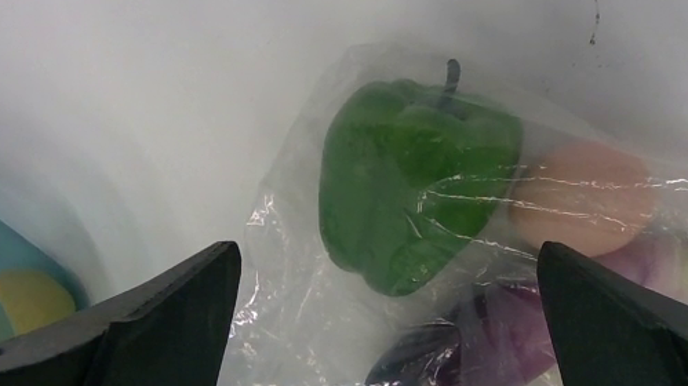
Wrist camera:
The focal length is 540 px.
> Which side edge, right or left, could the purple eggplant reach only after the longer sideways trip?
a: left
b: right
a: left
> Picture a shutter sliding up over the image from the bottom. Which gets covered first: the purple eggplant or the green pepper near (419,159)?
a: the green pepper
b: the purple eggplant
b: the purple eggplant
